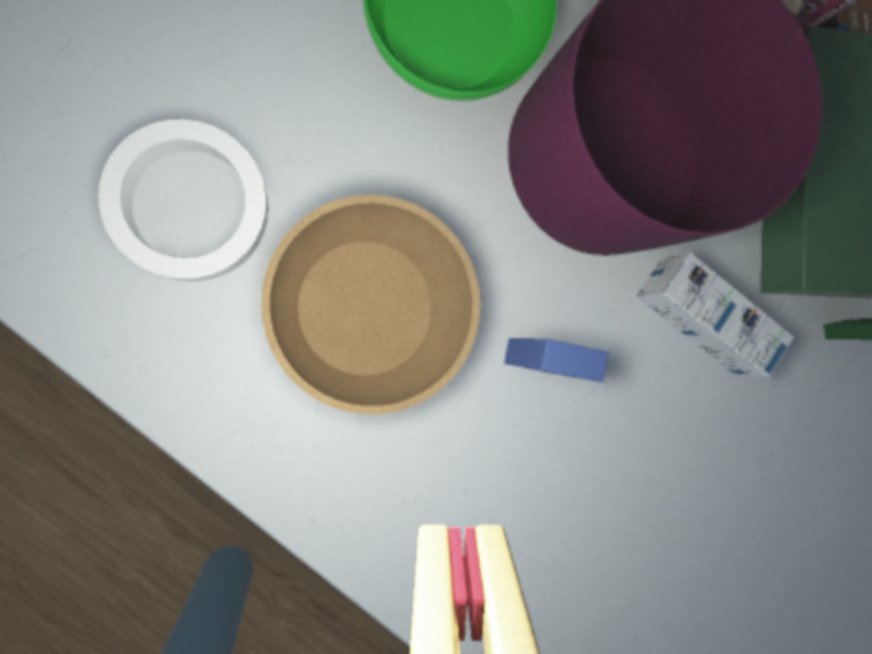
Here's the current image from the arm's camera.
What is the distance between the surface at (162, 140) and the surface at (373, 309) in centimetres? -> approximately 17.2 cm
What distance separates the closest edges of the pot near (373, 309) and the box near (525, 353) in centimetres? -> approximately 4.2 cm
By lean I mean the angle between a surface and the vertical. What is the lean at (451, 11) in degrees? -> approximately 90 degrees
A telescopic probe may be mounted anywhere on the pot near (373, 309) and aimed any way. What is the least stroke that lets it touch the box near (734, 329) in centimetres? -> approximately 14.4 cm
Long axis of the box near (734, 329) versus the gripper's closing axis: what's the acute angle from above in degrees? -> approximately 36 degrees
